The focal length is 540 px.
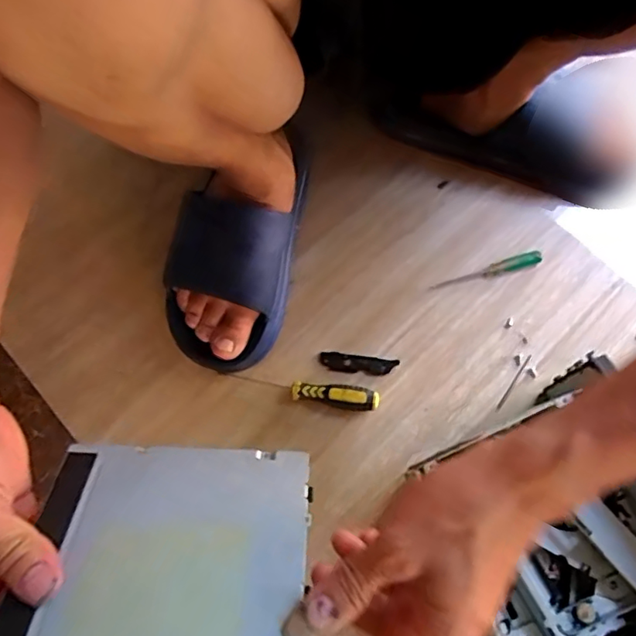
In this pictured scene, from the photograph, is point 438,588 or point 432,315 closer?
point 438,588

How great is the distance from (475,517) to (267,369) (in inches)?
12.16

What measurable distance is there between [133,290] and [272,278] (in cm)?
16.1

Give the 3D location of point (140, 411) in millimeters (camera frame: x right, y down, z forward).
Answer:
(-172, 91, 526)

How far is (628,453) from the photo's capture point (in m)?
0.234

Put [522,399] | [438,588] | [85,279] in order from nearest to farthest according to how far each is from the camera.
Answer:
[438,588] → [522,399] → [85,279]

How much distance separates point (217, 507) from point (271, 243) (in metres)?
0.259

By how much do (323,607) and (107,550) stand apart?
126mm

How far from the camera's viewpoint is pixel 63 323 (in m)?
0.569

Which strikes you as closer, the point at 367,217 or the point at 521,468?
the point at 521,468

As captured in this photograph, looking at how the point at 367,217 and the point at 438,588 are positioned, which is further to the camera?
the point at 367,217

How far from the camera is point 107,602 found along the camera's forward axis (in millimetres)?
282

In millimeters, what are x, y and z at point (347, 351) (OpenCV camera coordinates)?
(29, 33, 539)

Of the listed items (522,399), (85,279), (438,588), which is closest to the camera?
(438,588)

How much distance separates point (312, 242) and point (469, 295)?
171 mm

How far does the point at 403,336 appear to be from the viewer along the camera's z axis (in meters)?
0.539

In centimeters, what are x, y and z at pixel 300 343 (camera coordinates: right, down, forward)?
(-1.7, 2.5, 54.0)

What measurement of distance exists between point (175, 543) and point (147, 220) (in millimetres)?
380

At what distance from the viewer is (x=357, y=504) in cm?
49.3

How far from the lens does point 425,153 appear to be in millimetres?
606

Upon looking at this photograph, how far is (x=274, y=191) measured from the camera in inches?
19.51

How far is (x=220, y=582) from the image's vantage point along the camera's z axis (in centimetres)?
29.0

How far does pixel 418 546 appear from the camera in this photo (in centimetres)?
25.5
